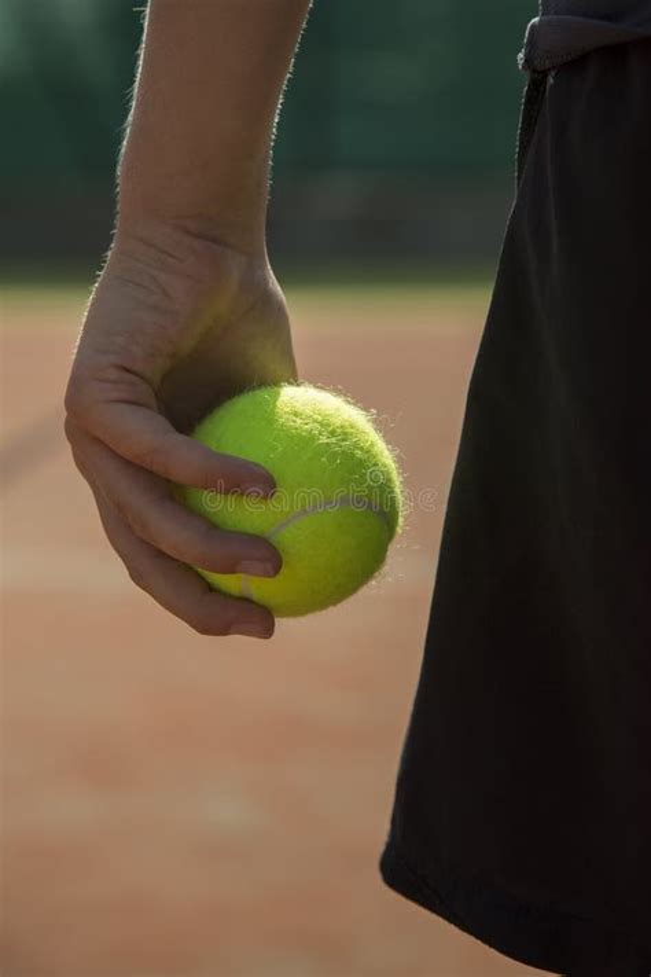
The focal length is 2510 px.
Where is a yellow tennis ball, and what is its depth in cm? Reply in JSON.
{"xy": [309, 493], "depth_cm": 71.9}
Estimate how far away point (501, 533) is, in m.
0.628
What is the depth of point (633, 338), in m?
0.585
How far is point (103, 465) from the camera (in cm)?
65.7
